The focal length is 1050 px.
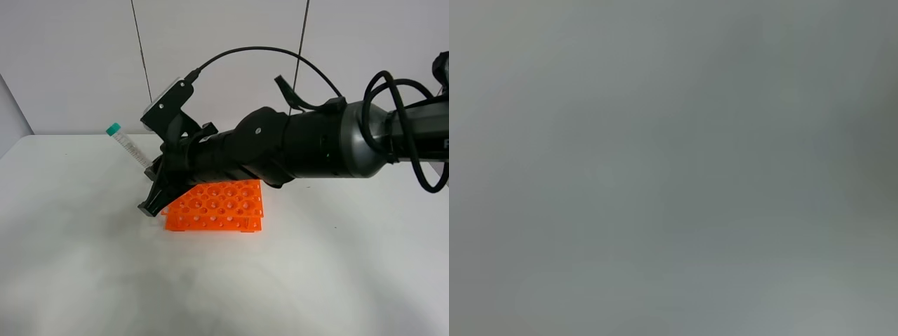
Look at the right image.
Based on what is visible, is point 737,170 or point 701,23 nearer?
point 737,170

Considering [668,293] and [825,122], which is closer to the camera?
[668,293]

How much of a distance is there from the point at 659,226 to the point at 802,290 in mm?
70

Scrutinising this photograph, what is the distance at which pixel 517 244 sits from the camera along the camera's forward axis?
45.8cm

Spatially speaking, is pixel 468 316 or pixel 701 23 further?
pixel 701 23

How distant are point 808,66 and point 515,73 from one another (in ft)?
0.467

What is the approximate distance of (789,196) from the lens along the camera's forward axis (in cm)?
45.2

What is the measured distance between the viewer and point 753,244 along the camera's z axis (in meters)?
0.439

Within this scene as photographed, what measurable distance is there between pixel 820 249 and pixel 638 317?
0.079 meters

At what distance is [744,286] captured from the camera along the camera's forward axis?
0.426 m

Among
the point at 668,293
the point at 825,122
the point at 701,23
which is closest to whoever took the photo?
the point at 668,293

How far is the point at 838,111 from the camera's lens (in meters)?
0.479

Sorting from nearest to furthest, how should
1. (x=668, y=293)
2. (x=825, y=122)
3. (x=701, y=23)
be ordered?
(x=668, y=293) < (x=825, y=122) < (x=701, y=23)

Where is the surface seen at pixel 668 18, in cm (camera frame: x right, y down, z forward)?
(-0.2, -7.6, 53.8)

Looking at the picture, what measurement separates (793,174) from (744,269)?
0.053 meters

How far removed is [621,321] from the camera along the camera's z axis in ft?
1.395

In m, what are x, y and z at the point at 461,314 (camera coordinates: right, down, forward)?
(-0.085, 0.059, 0.440)

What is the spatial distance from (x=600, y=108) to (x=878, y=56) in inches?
5.27

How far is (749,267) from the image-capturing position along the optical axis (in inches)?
17.01

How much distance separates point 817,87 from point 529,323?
171mm

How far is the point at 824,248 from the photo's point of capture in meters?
0.432

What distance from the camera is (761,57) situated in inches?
20.09

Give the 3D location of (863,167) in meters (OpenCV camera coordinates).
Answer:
(0.083, -0.001, 0.456)
